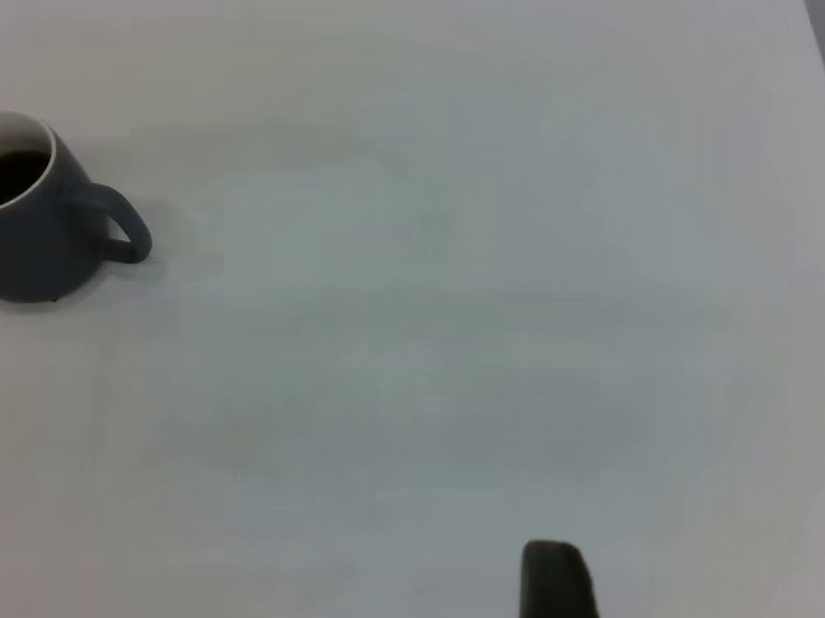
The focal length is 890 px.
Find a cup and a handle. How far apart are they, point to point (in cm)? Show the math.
Cup: pixel (25, 216), depth ≈ 50.0 cm
Handle: pixel (94, 196), depth ≈ 51.8 cm
Difference in the image plane ≈ 3.5 cm
Depth difference = 51.8 - 50.0 = 1.8 cm
Straight-line distance = √(difference in the image plane² + depth difference²) = √(3.5² + 1.8²) = 3.9 cm
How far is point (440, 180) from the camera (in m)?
0.60
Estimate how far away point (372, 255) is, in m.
0.57
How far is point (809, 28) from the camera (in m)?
0.68
